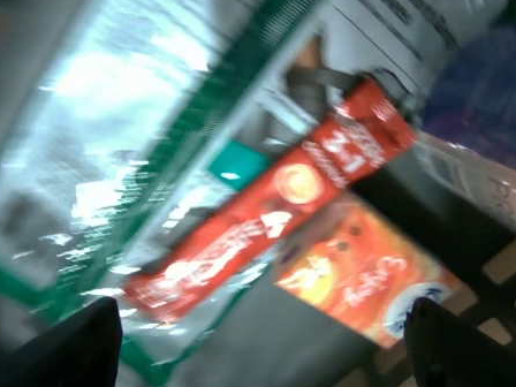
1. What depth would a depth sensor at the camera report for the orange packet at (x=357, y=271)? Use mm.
160 millimeters.
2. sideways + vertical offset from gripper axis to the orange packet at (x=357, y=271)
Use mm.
42 millimeters right, 31 millimeters down.
